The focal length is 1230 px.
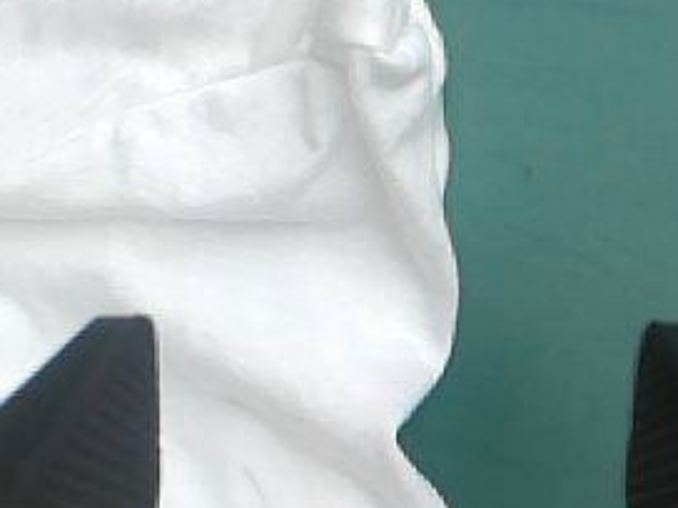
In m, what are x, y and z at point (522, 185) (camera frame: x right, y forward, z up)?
(0.048, 0.325, 0.018)

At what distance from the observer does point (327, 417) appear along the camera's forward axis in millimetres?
319

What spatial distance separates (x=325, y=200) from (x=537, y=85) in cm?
6.5

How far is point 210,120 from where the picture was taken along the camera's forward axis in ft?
1.063

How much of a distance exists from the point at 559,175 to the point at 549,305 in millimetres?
34

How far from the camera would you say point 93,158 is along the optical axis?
0.325m

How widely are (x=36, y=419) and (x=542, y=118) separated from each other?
0.801ft

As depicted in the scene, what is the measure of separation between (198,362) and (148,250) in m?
0.032

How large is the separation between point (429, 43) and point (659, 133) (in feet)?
0.214

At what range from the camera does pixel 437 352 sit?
322 millimetres

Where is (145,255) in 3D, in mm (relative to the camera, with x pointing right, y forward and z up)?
(-50, 324, 0)

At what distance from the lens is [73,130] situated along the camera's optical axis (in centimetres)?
32.5

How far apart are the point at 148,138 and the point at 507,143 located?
95mm

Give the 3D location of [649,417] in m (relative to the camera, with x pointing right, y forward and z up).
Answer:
(0.029, 0.116, -0.015)

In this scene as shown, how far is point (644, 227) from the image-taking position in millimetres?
322

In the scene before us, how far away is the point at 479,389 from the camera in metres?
0.322

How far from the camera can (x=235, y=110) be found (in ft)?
1.061

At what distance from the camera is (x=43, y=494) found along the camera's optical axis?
9.1 centimetres
